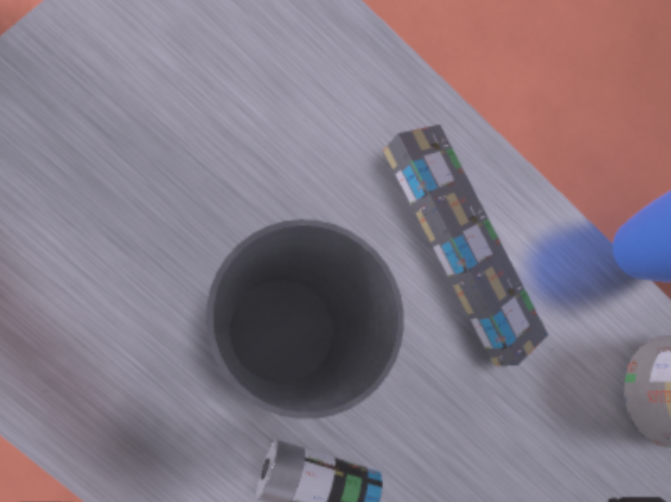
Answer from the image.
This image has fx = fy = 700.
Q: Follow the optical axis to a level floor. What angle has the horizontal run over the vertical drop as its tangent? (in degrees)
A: 17
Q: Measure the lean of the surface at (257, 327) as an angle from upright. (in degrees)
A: 90
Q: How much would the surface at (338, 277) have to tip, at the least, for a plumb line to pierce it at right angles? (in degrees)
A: 80
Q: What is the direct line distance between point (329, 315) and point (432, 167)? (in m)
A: 0.107
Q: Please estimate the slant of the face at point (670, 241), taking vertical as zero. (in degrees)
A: 4
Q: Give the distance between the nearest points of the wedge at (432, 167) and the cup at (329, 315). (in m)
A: 0.070
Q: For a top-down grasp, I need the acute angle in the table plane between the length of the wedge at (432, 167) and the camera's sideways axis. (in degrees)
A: 62
